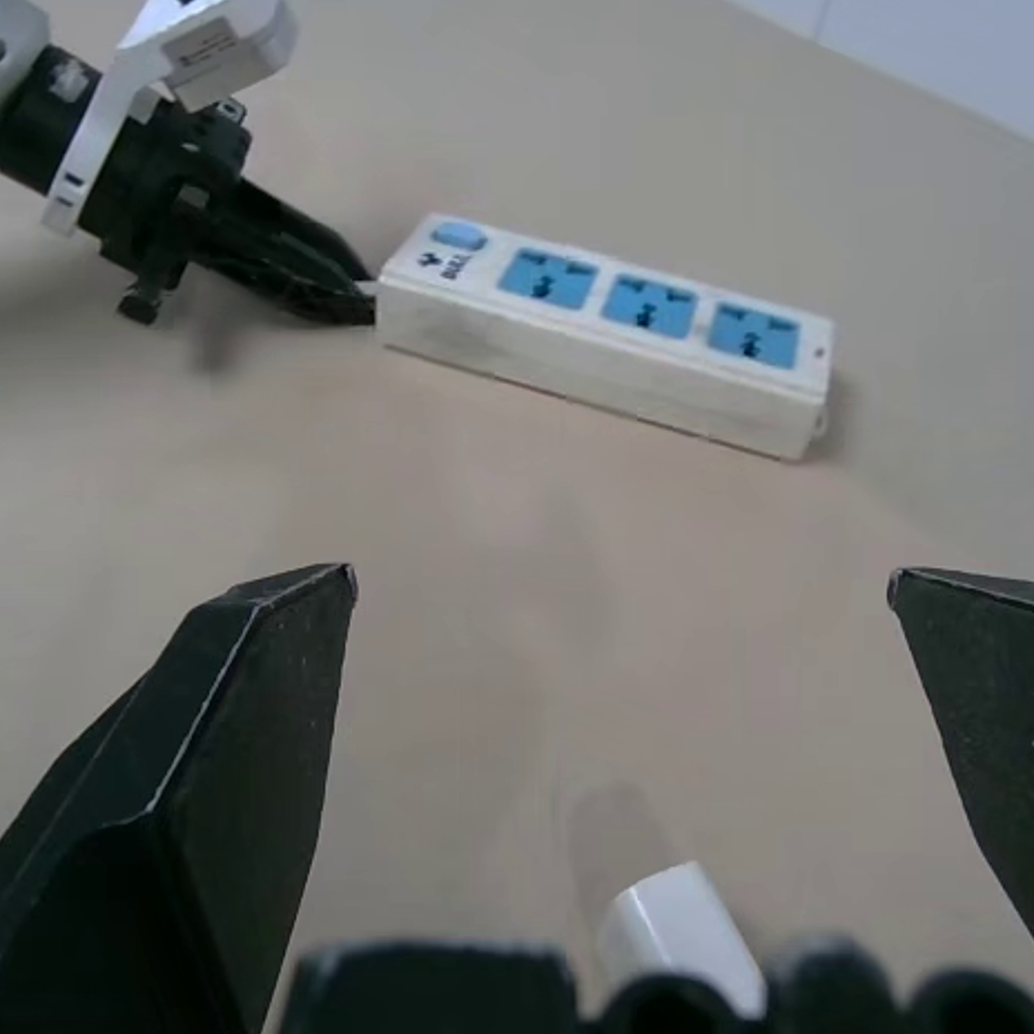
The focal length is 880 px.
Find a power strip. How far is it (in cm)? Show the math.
Pixel: (607, 333)
Opposite edges: (382, 269), (828, 395)
Span in pixels = sqrt((828 - 382)^2 + (395 - 269)^2) = 463 px
Physical span: about 17.7 cm
Distance from the camera = focal length * physical span / span in pixels = 880 * 17.7 / 463 = 33.6 cm
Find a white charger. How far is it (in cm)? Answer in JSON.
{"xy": [667, 928], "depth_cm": 18.6}
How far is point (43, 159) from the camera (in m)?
0.30
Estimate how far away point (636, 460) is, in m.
0.33
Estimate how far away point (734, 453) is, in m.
0.34
